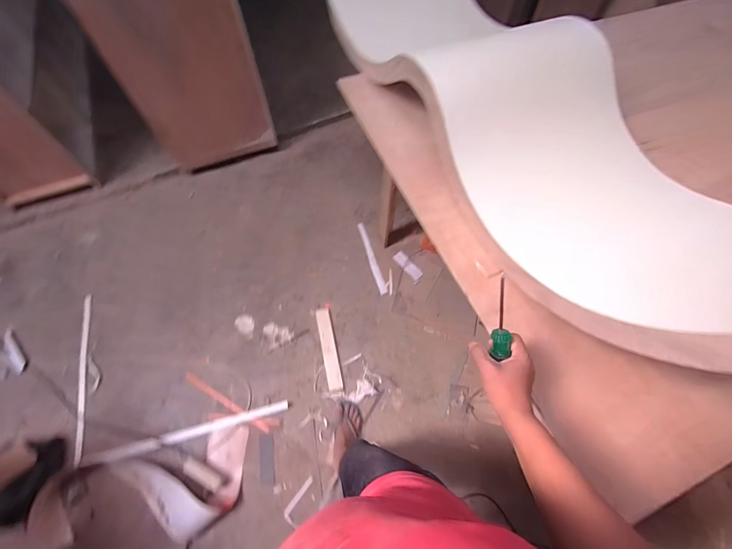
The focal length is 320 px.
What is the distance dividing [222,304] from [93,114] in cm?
170.5

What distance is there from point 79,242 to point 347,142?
1.59m

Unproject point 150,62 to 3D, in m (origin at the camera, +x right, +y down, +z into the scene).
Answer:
(-0.978, -0.966, 1.448)

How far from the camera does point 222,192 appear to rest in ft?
6.12

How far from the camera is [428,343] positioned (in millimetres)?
1484

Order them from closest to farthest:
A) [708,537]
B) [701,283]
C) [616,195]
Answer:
[701,283], [616,195], [708,537]

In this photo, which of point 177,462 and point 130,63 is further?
point 130,63

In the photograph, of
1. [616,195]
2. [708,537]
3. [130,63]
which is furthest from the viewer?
[130,63]

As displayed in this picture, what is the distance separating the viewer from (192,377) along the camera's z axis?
4.634 ft

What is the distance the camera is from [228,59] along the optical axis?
1470 mm

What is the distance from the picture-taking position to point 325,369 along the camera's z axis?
142.5 centimetres

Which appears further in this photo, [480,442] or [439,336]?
[439,336]

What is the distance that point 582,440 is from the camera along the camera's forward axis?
564 mm

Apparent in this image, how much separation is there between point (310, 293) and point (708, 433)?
1.37 m

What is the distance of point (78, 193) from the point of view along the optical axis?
6.069 ft

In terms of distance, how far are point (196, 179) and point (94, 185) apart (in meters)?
0.51

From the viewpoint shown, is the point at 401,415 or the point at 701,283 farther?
the point at 401,415

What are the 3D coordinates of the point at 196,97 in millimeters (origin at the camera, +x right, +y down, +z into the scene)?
(-858, -893, 1609)

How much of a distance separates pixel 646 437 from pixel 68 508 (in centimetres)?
179.5

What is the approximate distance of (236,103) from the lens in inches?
64.15

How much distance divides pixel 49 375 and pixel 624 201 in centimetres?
221.3

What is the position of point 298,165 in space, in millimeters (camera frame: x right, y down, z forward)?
(-418, -676, 1979)

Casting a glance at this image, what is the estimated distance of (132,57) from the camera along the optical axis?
141.7 centimetres
